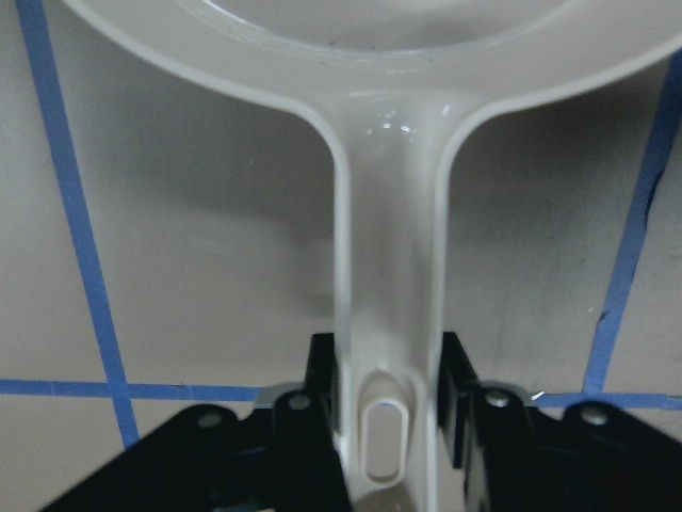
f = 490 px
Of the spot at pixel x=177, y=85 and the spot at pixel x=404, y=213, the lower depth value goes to the spot at pixel x=404, y=213.
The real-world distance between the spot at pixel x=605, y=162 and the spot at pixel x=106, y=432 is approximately 10.6 in.
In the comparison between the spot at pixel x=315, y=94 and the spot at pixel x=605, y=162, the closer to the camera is the spot at pixel x=315, y=94.
